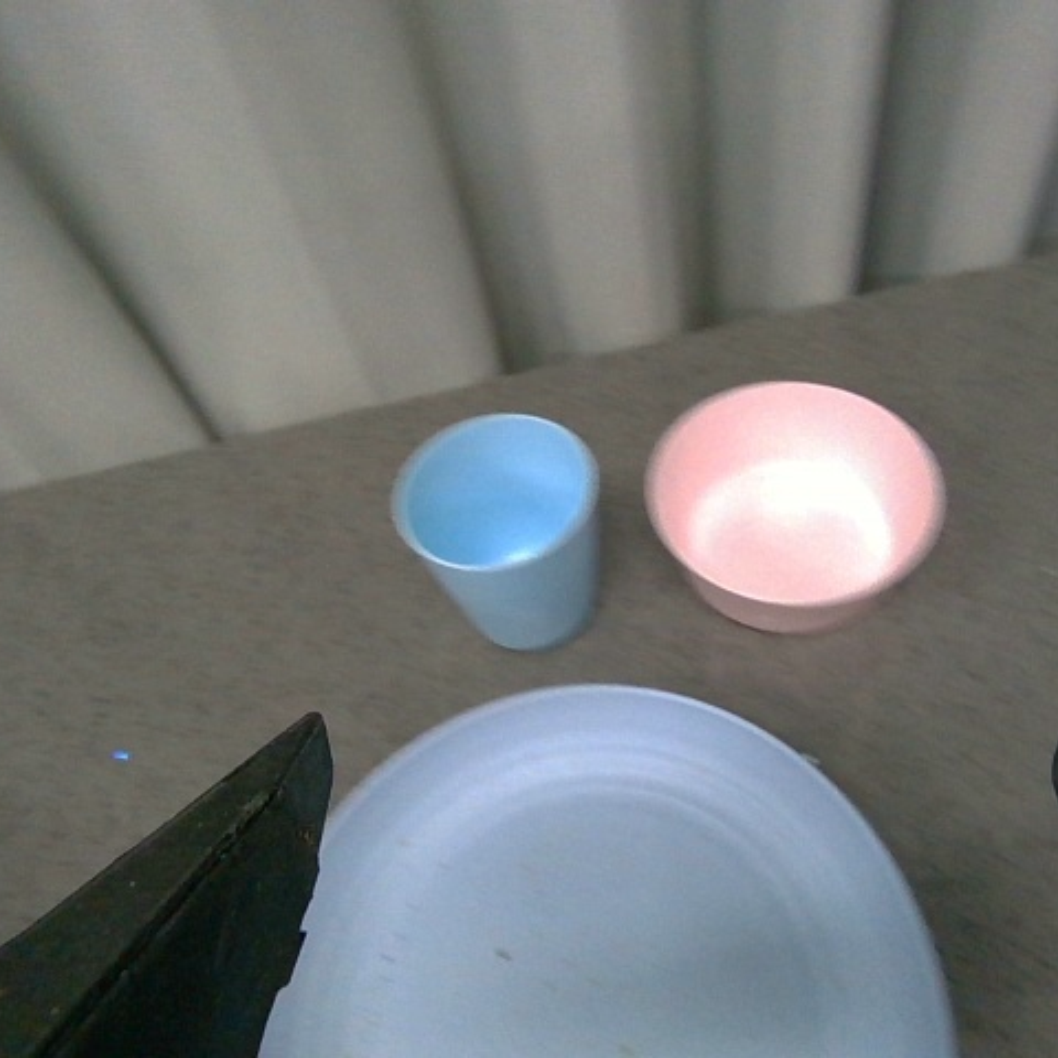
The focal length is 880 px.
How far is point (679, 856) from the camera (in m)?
0.32
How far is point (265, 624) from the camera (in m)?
0.41
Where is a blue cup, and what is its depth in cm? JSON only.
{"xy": [499, 490], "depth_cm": 37.3}
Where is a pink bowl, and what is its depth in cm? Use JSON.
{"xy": [792, 494], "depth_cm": 41.1}
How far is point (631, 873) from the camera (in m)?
0.32
